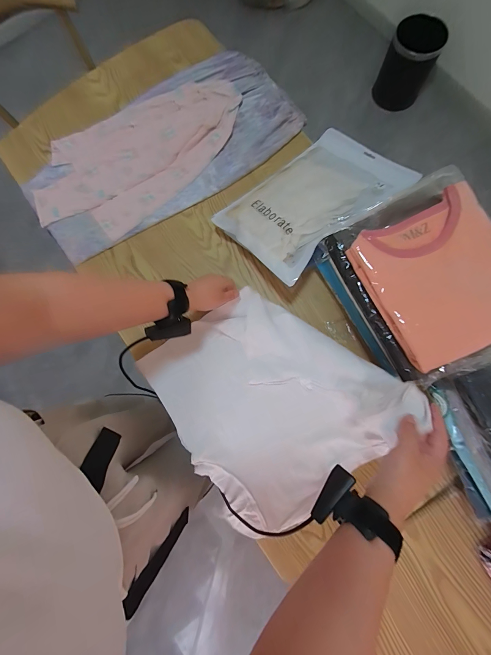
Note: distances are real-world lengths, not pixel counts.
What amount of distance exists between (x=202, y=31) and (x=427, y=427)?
3.362ft

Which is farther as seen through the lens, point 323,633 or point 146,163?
point 146,163

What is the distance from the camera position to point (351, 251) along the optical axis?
0.460m

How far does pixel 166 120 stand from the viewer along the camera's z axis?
66.3cm

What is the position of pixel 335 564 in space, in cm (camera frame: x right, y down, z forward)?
(9.0, 23.7, 28.6)

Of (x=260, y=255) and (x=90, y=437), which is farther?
(x=260, y=255)

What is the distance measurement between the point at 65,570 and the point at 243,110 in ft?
2.711

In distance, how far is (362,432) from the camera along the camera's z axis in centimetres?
53.1

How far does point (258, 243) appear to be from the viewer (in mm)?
534

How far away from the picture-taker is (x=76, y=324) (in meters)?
0.330

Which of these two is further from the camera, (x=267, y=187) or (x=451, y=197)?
(x=267, y=187)

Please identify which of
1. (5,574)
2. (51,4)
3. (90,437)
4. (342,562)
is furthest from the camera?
(51,4)

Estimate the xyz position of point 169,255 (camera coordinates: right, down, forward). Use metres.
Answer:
(-0.160, -0.151, 0.605)

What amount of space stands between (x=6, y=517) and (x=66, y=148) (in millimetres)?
782

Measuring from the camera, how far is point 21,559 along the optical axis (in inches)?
6.44

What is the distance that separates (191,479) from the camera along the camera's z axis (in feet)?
2.408

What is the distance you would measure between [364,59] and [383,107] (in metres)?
0.266

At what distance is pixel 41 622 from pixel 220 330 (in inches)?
18.02

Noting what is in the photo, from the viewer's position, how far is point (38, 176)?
66.0 centimetres

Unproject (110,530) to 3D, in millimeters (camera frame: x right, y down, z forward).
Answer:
(-125, 188, 266)

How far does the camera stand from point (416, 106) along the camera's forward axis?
158.3cm

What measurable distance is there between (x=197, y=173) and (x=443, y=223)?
1.638ft

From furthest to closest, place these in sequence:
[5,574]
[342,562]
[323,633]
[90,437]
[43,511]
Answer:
[90,437] → [342,562] → [323,633] → [43,511] → [5,574]
